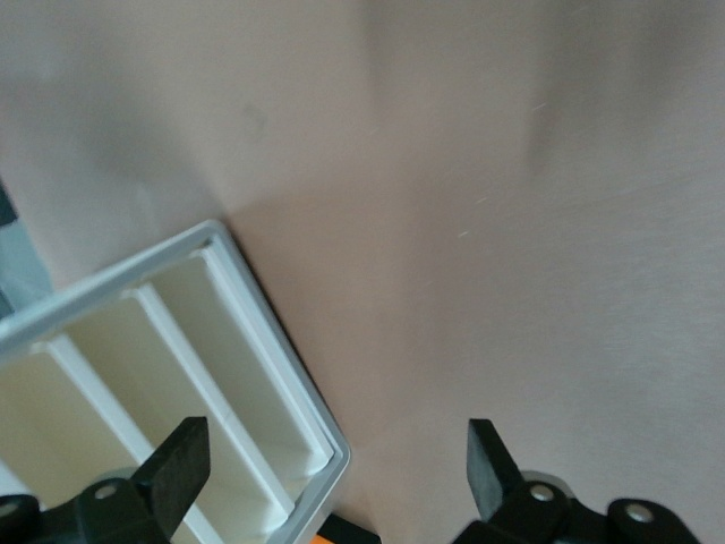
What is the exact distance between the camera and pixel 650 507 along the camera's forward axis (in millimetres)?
96

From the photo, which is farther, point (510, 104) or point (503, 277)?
point (503, 277)

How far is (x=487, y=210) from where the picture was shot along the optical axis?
10.16 inches

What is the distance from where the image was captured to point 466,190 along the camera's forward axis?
0.259m

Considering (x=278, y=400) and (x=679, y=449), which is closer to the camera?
(x=679, y=449)

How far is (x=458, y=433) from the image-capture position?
36.3 centimetres

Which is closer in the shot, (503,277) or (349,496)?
(503,277)

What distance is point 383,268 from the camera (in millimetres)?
321

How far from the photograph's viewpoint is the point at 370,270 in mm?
329

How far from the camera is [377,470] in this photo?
0.454 m

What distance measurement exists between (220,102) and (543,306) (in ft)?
0.888

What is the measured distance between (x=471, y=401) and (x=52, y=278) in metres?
0.679

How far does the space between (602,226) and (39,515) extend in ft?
0.822

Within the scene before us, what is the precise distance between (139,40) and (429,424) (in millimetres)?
391

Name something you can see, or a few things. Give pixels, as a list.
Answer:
- cabinet [170,387]

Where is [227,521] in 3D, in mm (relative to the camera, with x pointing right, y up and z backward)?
(-127, -225, -399)

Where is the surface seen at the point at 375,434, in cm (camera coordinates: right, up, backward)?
(0.9, -15.3, -42.5)

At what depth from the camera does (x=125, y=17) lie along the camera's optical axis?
1.109 feet
